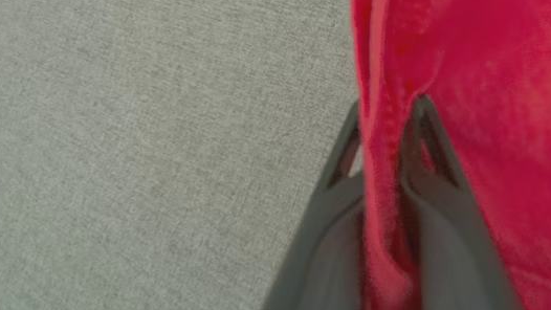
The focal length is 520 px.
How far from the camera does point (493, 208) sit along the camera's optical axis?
0.150 meters

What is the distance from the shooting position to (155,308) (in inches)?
9.09

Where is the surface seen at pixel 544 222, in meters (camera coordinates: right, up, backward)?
(0.076, -0.020, -0.141)

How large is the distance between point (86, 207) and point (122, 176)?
2.5 centimetres

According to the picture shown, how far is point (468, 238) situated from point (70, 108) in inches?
9.51

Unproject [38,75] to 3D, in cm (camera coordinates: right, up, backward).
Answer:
(-12.2, 4.2, -29.1)

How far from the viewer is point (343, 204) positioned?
80 millimetres

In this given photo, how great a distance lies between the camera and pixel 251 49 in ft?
0.716

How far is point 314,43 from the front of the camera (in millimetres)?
202

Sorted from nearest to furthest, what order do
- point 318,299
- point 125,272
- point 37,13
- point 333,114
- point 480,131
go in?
point 318,299, point 480,131, point 333,114, point 125,272, point 37,13

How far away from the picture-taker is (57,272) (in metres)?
0.266

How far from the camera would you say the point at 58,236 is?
0.877 ft

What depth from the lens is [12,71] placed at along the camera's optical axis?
0.304 m

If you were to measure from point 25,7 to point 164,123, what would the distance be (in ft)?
0.438

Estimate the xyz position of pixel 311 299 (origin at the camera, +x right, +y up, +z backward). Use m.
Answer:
(0.005, -0.018, -0.068)

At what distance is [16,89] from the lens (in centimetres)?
29.9

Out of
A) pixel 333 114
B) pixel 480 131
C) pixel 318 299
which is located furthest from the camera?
pixel 333 114

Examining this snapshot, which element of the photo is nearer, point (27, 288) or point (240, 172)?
point (240, 172)

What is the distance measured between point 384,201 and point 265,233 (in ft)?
0.419

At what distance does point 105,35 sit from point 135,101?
4.3 centimetres

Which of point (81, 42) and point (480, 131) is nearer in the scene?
point (480, 131)

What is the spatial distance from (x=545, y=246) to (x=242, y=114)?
12.5 cm

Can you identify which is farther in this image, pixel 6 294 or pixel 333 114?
pixel 6 294
